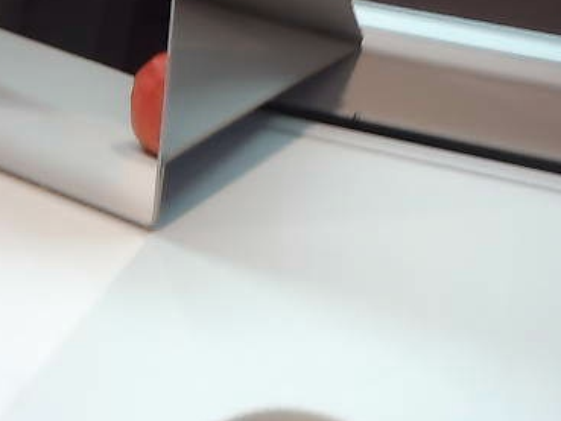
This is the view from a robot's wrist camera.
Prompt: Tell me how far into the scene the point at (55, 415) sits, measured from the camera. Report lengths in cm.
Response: Approximately 22.4 centimetres

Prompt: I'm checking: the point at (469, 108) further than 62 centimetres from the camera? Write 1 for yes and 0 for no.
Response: 0

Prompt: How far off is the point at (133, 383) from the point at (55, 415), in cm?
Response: Approximately 2.5 centimetres

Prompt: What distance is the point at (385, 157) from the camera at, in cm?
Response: Approximately 34.9 centimetres

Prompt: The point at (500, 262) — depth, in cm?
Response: Approximately 29.0 centimetres

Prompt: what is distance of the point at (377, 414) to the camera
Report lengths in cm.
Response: Approximately 22.7 centimetres

